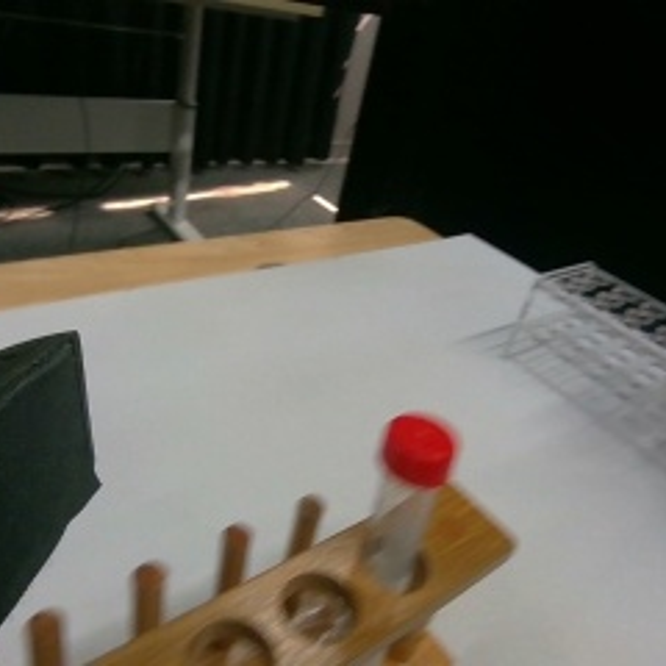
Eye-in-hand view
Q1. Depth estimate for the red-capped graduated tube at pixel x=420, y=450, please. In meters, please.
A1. It's roughly 0.162 m from the lens.

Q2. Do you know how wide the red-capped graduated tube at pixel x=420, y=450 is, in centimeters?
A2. Around 1.6 cm across.

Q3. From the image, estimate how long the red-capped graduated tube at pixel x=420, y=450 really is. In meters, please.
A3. Somewhere around 0.051 m.

